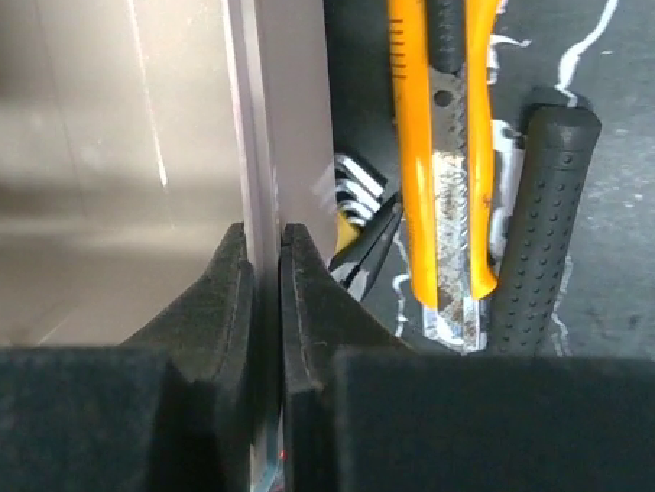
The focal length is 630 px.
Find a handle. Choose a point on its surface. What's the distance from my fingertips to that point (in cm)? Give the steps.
Where the fingertips would meet: pixel (243, 230), depth ≈ 14.9 cm
Handle: pixel (563, 128), depth ≈ 20.0 cm
Forward = object depth − fingertip depth = 20.0 − 14.9 = 5.1 cm
Right of the fingertips ≈ 9.9 cm
Down from the fingertips ≈ -2.6 cm
Distance = √(forward² + right² + down²) = √(5.1² + 9.9² + (-2.6)²) = 11.4 cm
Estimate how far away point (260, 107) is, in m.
0.113
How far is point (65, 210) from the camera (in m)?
0.263
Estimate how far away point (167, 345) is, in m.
0.079
